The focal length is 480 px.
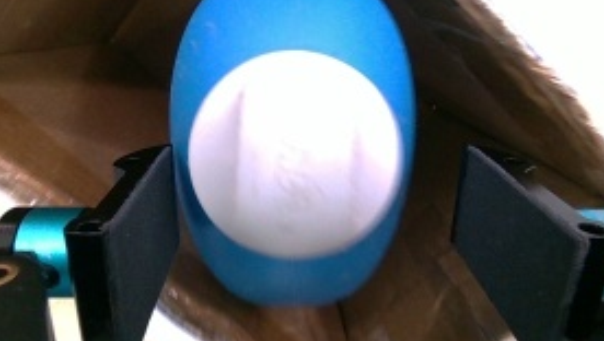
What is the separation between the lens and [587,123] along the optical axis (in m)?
0.108

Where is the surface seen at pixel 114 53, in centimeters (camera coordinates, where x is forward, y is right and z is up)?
(23.7, -9.6, 6.0)

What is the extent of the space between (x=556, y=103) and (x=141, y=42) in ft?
0.676

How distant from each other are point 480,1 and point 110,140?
0.122 metres

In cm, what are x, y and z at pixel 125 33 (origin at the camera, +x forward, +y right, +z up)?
(24.5, -9.3, 7.2)

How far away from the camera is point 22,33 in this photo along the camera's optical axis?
149 millimetres

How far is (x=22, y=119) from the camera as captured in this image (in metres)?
0.129

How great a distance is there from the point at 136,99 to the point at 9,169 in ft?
0.358

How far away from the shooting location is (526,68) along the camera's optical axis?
104 mm

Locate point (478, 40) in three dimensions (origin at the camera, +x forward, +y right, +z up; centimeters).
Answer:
(11.2, 4.1, 3.0)

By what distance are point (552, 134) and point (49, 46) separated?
0.564ft

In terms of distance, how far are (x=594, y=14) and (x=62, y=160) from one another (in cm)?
26.9

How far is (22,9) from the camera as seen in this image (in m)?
0.138

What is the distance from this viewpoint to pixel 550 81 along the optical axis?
0.339 feet

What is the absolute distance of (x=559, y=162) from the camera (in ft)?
0.377

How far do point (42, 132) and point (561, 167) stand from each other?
0.449 ft

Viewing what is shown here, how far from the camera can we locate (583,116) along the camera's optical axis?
0.107 m

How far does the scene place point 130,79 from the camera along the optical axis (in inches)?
8.79
